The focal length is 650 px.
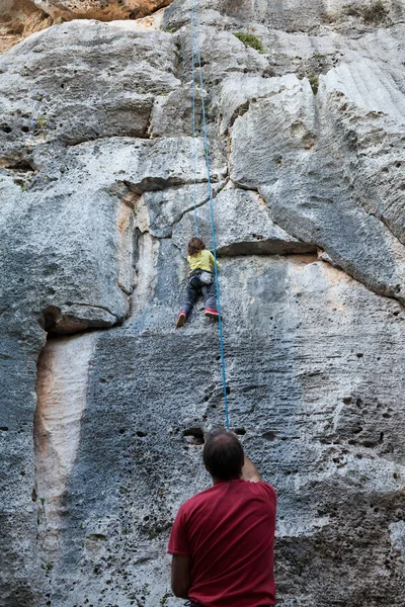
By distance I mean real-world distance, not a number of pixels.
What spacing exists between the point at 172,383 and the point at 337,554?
1857 millimetres

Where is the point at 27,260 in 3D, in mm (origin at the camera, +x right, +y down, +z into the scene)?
(-1632, -402, 6109)

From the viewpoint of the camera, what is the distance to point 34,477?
5168 millimetres

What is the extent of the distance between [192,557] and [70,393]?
2.69 m

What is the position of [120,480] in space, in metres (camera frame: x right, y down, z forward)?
(-0.64, 1.39, 5.13)

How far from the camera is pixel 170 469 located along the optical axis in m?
5.12

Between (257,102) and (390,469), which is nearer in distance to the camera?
(390,469)

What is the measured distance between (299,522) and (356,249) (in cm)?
251

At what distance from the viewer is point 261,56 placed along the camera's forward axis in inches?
331

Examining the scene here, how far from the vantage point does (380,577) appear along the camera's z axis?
14.7 feet

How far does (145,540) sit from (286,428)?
1358 mm

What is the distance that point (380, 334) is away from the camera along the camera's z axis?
18.0 ft

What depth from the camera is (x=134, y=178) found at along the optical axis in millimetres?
6914

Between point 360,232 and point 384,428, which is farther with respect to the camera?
point 360,232

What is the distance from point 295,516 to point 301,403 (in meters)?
0.89

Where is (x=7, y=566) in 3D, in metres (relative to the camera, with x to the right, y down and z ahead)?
(-1.38, 1.87, 4.64)

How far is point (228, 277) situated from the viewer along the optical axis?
611 centimetres

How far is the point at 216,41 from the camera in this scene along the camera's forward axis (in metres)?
8.62

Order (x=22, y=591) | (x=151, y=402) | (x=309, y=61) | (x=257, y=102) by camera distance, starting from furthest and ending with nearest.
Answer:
(x=309, y=61)
(x=257, y=102)
(x=151, y=402)
(x=22, y=591)

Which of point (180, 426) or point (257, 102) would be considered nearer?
point (180, 426)

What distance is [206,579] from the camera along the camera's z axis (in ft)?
10.2

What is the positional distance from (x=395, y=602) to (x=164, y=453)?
1.97 m

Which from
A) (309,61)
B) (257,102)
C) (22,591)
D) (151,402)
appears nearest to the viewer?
(22,591)
